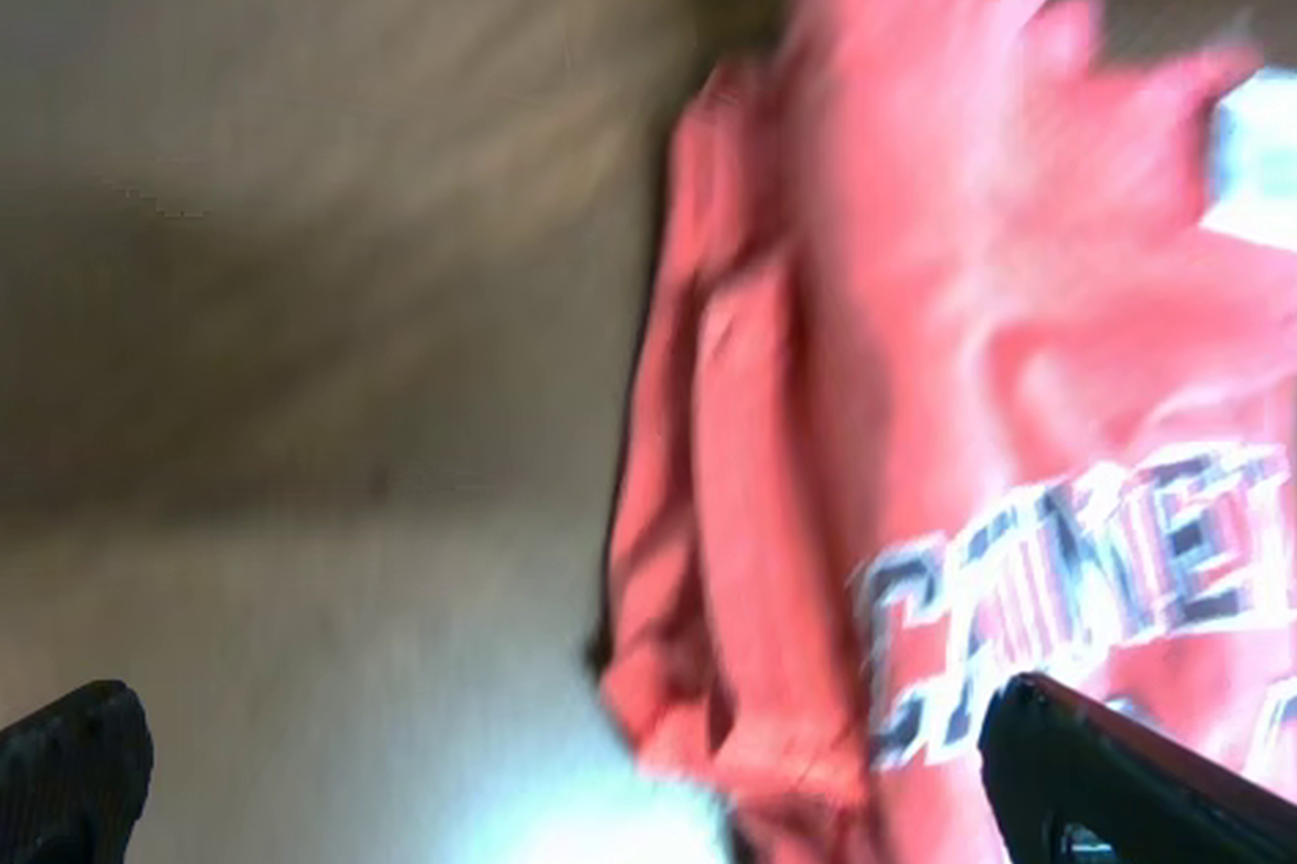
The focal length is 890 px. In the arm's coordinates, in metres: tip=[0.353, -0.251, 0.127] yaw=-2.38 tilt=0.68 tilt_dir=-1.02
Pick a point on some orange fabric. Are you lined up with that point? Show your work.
Orange fabric: at (974, 363)
Where the gripper would land if lowered straight down: (472, 652)
Error right in the image ≈ 0.109 m
Error up in the image ≈ 0.068 m
Image right, in the arm's axes = (cos(yaw), sin(yaw)) = (cos(-2.38), sin(-2.38)) = (-0.724, -0.690)
Image up, in the arm's axes = (-sin(yaw), cos(yaw)) = (0.690, -0.724)
Move = error right × image right + error up × image up = 0.109 × (-0.724, -0.690) + 0.068 × (0.690, -0.724) = (-0.032, -0.124) m
New position = tip + move = (0.353, -0.251) + (-0.032, -0.124) = (0.321, -0.375) m
Length of the move = √((-0.032)² + (-0.124)²) = 0.128 m
Lined up (within 0.02 m)? 0.128 ≥ 0.02, so no
